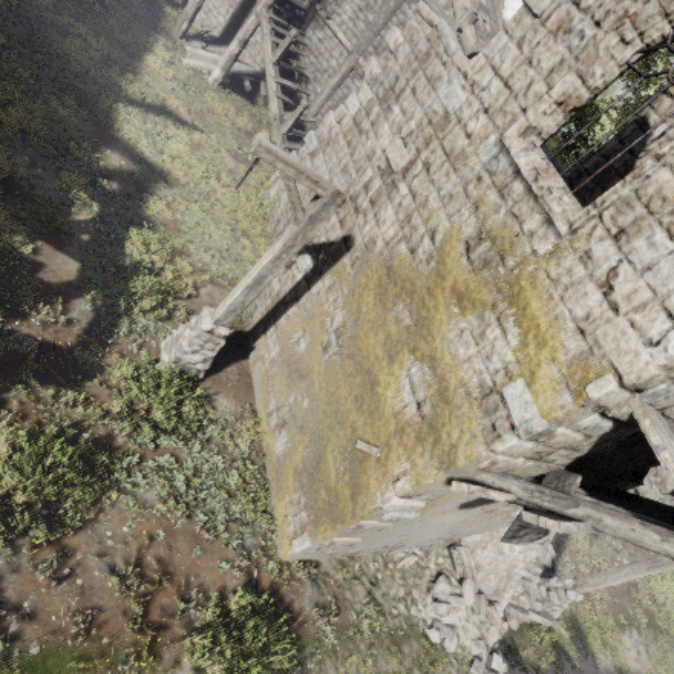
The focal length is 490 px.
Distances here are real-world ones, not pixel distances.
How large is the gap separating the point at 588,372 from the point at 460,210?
10.9 feet

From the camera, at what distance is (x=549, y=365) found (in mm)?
5837

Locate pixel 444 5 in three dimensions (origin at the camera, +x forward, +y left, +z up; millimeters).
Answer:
(16911, -3616, 10923)

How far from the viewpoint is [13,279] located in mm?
9168

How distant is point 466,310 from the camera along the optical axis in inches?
276

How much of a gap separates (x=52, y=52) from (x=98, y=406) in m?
10.7

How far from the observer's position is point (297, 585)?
28.2 feet

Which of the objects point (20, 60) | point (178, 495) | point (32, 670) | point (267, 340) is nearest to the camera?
point (32, 670)

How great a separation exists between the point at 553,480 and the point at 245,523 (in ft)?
17.3

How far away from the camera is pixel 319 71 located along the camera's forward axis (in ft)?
63.8

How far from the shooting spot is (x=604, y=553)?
15228 millimetres

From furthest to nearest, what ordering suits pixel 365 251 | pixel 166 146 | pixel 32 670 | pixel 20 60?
pixel 166 146, pixel 20 60, pixel 365 251, pixel 32 670

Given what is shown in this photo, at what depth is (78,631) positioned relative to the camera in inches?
253

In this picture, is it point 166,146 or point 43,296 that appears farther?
point 166,146

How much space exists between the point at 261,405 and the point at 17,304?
484cm

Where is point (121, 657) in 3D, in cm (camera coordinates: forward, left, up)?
(648, 292, -438)

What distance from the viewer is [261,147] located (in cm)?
679

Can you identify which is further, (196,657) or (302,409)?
(302,409)

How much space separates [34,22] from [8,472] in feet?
44.4

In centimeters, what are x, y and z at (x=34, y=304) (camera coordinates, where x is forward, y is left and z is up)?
(930, 559, 58)

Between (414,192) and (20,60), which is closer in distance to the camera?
(414,192)

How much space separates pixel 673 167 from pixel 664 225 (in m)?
0.67

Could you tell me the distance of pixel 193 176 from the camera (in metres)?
14.9
